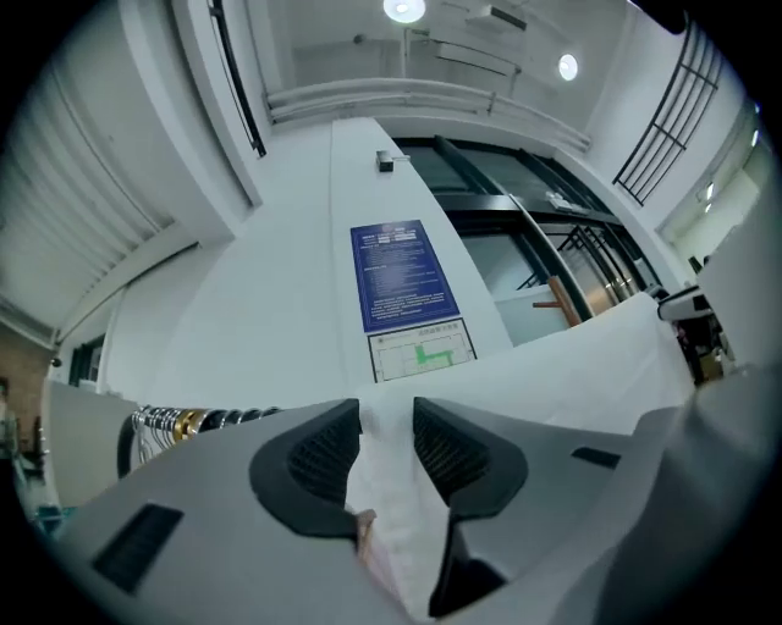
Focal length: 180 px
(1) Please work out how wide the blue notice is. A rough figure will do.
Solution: 30 centimeters wide.
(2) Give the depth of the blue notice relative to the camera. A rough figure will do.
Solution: Estimated at 60 centimeters.
